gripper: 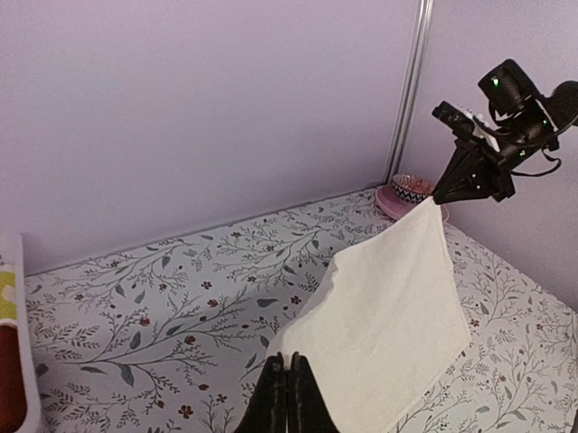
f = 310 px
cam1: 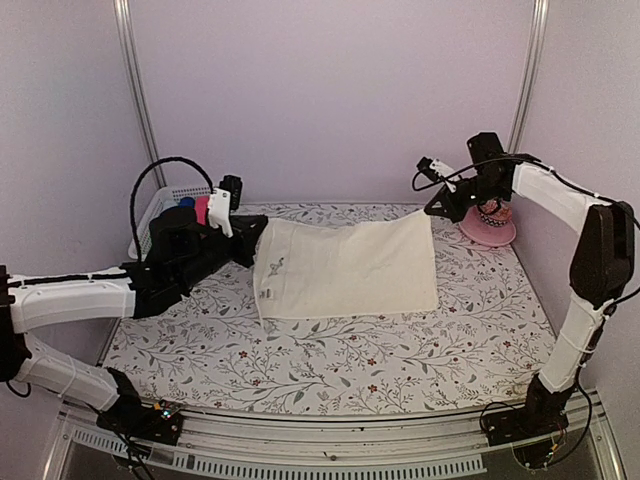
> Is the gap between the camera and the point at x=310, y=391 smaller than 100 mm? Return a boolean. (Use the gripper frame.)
true
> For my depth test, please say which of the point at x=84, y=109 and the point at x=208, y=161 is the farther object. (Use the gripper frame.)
The point at x=208, y=161 is farther.
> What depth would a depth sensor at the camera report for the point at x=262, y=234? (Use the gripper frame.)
The depth is 606 mm.
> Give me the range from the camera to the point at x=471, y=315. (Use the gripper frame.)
Roughly 453 mm.
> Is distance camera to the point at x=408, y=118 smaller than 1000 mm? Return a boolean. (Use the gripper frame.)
true
